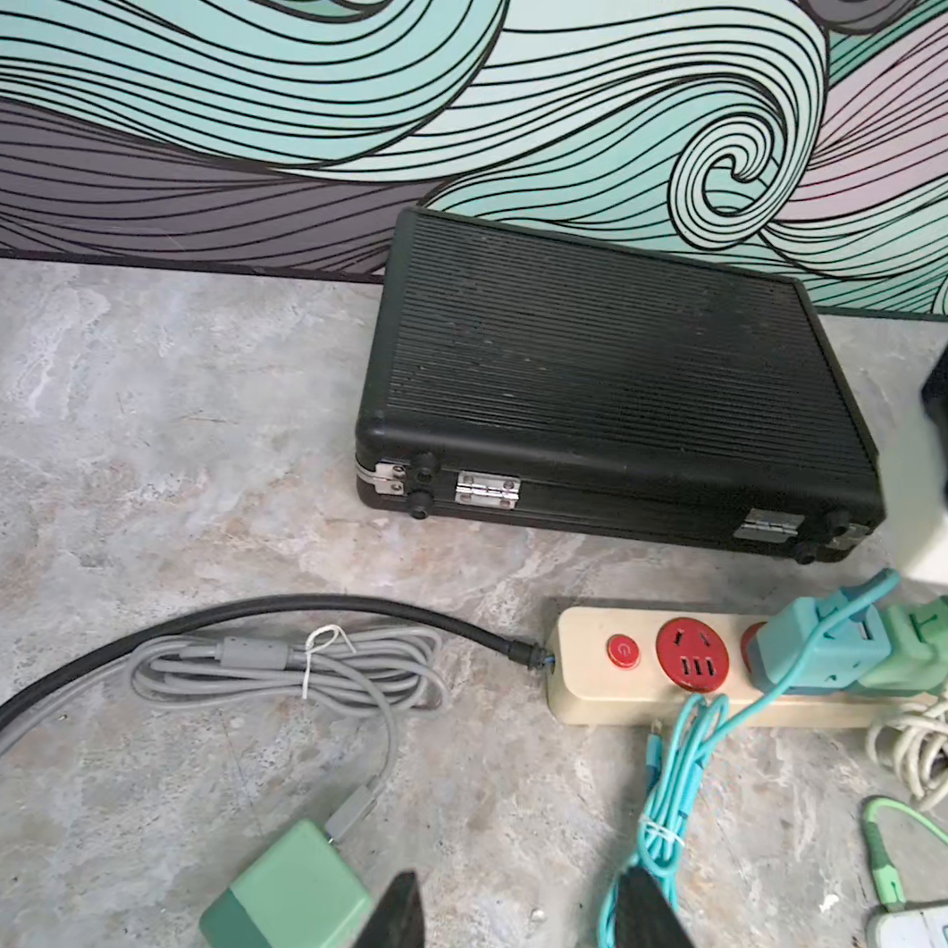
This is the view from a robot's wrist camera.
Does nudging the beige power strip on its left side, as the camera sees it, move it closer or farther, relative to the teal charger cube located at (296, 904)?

farther

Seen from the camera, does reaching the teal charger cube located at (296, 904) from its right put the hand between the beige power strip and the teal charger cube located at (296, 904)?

yes

